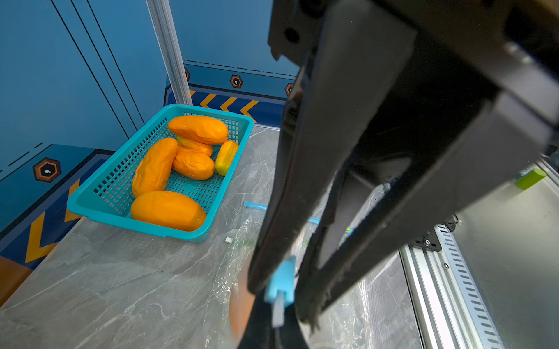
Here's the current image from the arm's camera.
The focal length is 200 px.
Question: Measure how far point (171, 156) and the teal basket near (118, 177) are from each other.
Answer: around 11.2 centimeters

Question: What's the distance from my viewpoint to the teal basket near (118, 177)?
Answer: around 42.5 centimeters

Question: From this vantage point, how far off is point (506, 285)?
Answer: around 40.6 centimeters

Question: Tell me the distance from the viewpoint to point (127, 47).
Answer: around 51.3 centimeters

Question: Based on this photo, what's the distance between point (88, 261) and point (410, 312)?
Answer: around 62.1 centimeters

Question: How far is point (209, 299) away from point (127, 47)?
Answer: around 60.6 centimeters

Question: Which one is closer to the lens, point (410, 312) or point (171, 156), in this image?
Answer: point (410, 312)

